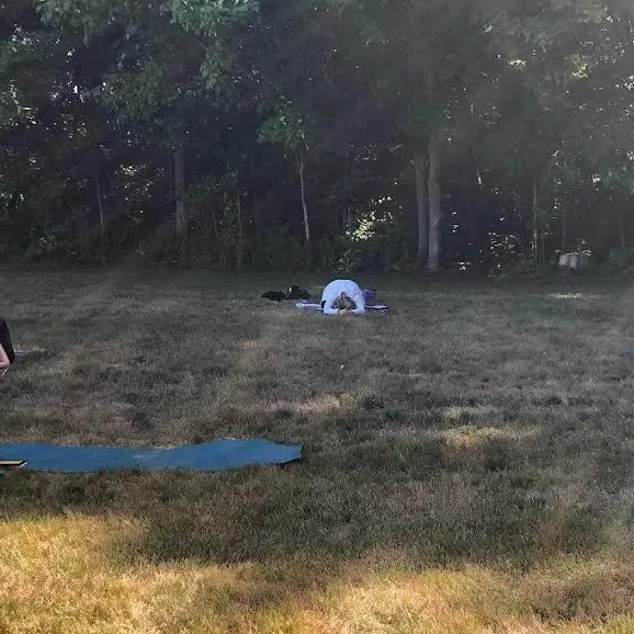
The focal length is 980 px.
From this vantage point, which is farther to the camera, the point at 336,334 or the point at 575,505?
the point at 336,334

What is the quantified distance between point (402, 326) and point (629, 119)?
781 centimetres

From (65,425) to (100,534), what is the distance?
2.44 meters

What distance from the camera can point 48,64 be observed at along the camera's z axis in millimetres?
20036

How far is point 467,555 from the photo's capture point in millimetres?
4186

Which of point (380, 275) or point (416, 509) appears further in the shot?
point (380, 275)

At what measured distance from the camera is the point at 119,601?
12.2 ft

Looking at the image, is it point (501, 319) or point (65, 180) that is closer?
point (501, 319)

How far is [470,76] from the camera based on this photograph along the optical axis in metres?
18.1

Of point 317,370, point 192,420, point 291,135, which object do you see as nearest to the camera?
point 192,420

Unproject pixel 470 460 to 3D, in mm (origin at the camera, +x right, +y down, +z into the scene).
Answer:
(886, 823, 5712)

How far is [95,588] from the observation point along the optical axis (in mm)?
3850

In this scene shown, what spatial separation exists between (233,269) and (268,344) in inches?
382

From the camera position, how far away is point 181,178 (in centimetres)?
2150

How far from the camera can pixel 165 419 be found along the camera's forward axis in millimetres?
6995

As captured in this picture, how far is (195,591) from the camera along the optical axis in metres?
3.81

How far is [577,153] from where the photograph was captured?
1743 centimetres

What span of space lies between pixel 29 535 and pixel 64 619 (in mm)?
987

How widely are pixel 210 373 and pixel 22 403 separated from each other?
177 cm

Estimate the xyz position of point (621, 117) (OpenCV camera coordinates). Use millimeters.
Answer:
(5344, -3492, 16846)

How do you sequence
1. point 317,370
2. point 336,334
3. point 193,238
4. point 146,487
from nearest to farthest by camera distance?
point 146,487, point 317,370, point 336,334, point 193,238

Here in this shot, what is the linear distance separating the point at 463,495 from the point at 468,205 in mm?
15551

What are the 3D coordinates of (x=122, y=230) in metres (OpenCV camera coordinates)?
(-4.36, -1.94, 21.83)
